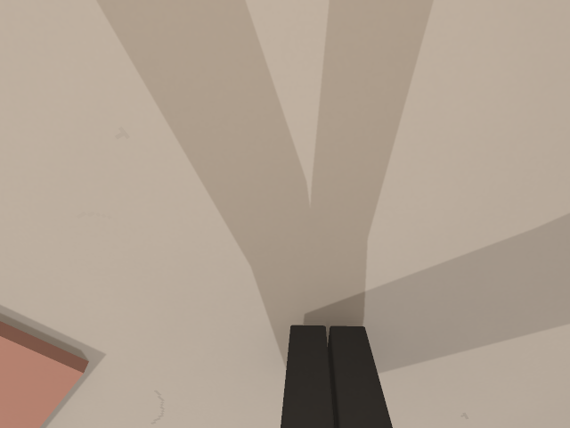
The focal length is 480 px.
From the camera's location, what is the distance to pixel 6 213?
84 millimetres

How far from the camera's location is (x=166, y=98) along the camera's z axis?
0.071m

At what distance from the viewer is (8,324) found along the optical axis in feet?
0.327

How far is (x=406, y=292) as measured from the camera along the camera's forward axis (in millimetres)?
90

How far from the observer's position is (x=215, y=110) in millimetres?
72

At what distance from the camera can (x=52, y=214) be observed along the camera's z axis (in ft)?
0.274

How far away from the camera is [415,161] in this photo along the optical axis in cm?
7.5

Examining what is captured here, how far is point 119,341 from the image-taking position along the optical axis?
101mm

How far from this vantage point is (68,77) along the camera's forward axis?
7.0 centimetres
